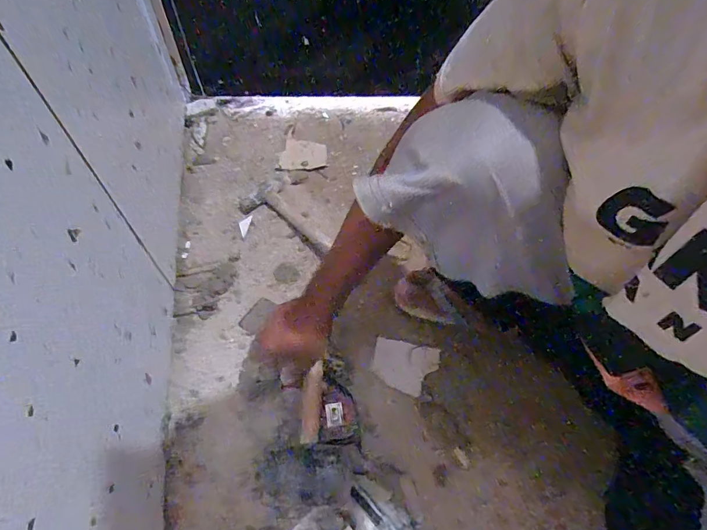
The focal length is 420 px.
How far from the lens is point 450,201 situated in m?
0.297

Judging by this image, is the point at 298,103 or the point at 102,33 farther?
the point at 298,103

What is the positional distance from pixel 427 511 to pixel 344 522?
10.5 centimetres

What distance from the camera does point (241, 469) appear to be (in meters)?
0.567

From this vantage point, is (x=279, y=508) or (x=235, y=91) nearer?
(x=279, y=508)

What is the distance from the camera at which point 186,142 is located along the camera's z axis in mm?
898

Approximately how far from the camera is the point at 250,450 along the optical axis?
1.908 feet

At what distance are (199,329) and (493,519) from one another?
492 mm

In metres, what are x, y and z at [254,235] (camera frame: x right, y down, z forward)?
(-0.187, -0.055, 0.786)

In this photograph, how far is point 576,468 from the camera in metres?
0.550

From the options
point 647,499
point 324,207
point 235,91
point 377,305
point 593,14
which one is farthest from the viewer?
point 235,91

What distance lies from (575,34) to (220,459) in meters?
0.600

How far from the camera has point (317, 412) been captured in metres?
0.592

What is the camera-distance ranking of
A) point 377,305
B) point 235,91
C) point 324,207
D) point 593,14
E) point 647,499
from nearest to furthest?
point 593,14
point 647,499
point 377,305
point 324,207
point 235,91

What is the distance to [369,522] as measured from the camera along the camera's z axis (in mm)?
531

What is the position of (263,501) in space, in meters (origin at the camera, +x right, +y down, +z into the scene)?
(-0.116, 0.302, 0.544)

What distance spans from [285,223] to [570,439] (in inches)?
22.10

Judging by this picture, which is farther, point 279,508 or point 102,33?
point 102,33

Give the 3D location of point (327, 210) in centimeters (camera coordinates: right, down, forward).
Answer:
(-5.1, -10.7, 82.3)

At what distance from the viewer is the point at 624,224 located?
225 millimetres

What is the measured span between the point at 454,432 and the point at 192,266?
0.500 meters

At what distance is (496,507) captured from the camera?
543 millimetres

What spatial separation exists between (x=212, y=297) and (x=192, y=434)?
0.215 meters
